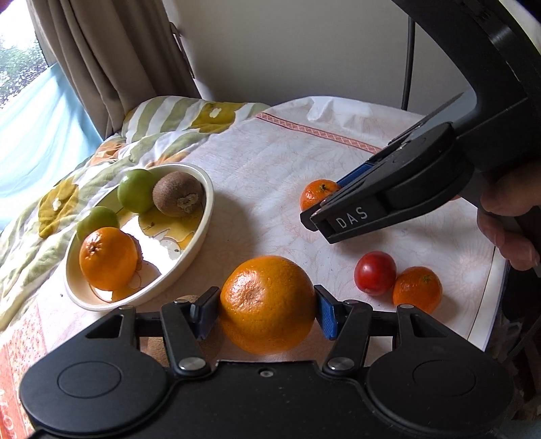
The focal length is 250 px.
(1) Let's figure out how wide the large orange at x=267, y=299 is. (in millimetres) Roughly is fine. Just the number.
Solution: 49
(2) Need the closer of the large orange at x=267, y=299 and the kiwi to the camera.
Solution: large orange
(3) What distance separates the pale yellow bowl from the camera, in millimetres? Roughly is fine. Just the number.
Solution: 236
